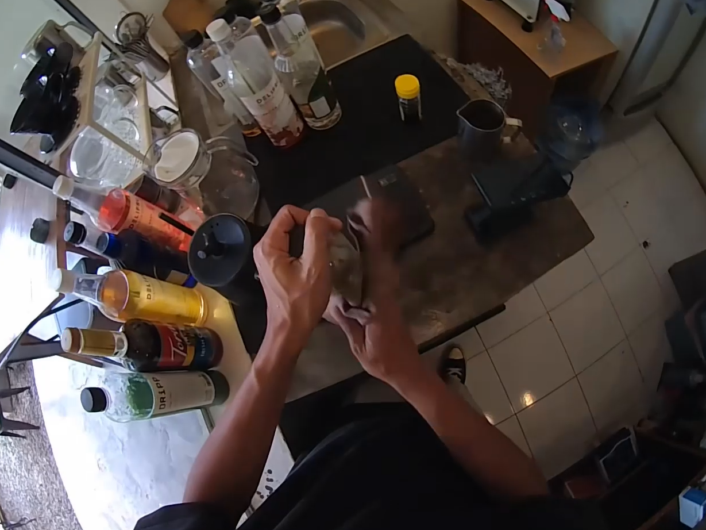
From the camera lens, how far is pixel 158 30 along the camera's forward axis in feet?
2.382

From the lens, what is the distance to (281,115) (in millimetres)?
552

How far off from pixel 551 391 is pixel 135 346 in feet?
4.310

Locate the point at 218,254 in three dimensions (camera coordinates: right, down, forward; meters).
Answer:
(-0.173, -0.013, 0.433)

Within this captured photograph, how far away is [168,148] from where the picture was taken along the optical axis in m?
0.484

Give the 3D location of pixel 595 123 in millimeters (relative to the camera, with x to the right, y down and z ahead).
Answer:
(919, -513, 1011)

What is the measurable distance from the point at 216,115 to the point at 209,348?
538 millimetres

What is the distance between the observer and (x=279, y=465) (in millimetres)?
505

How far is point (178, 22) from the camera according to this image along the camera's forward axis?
2.353ft

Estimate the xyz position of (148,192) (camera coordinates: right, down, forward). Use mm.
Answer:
(-387, -137, 580)

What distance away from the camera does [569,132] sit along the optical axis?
40.85 inches

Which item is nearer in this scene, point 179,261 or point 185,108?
point 179,261

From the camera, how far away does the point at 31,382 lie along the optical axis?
73.18 inches

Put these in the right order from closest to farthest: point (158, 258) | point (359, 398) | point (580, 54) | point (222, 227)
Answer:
point (222, 227) < point (158, 258) < point (359, 398) < point (580, 54)

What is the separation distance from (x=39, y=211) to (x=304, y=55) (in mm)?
1296

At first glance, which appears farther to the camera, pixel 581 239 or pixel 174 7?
pixel 174 7

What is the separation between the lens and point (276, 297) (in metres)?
0.295

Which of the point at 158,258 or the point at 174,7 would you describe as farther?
the point at 174,7

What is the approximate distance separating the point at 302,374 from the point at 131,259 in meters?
0.331

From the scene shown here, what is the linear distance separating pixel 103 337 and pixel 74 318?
4.587ft

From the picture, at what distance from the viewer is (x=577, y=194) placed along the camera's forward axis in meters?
1.252

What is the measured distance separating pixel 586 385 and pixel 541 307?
361mm

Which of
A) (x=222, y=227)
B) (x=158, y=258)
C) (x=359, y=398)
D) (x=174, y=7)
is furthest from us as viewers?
(x=174, y=7)
